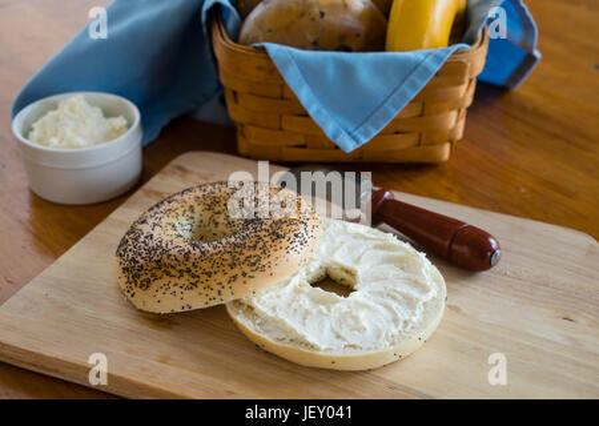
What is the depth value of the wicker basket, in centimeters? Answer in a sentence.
The wicker basket is at a depth of 68 centimetres.
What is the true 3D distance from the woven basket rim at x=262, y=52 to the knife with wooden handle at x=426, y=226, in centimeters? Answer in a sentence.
Measured point to point, the woven basket rim at x=262, y=52 and the knife with wooden handle at x=426, y=226 are 16 centimetres apart.
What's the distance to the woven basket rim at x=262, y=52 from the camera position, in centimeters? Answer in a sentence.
The estimated depth of the woven basket rim at x=262, y=52 from the camera is 63 centimetres.
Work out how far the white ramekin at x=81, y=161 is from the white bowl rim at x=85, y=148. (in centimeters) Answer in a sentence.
A string stretched from the white ramekin at x=81, y=161 to the white bowl rim at x=85, y=148 would measure 1 centimetre.
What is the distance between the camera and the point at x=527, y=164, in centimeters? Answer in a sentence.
The camera is separated from the point at x=527, y=164 by 71 centimetres.
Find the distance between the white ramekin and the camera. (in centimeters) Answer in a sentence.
The camera is separated from the white ramekin by 63 centimetres.
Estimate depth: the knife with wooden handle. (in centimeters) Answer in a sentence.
In this image, the depth of the knife with wooden handle is roughly 60 centimetres.
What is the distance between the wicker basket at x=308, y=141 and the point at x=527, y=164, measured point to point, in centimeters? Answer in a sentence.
A string stretched from the wicker basket at x=308, y=141 to the point at x=527, y=164 would measure 17 centimetres.
